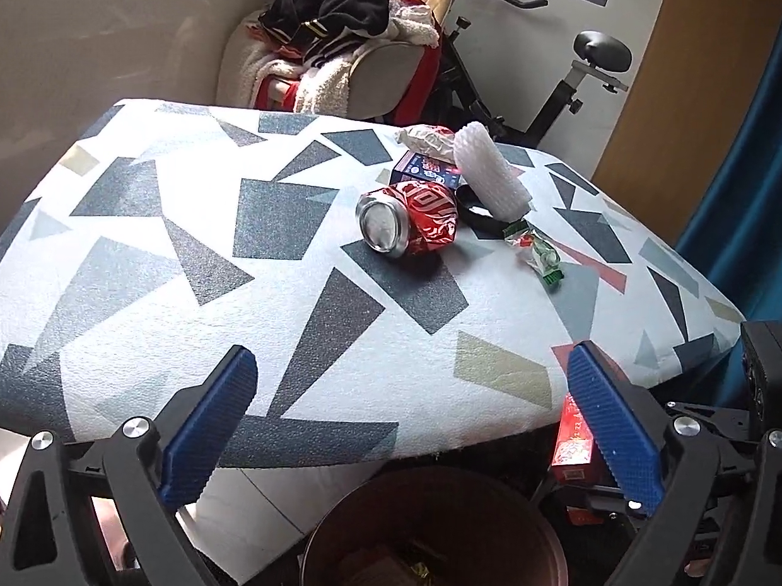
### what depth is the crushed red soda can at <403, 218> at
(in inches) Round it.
14 inches

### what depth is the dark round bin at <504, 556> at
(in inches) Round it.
13 inches

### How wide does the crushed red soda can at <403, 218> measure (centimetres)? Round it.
10 centimetres

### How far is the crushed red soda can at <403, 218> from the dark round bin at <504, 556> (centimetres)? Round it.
41 centimetres

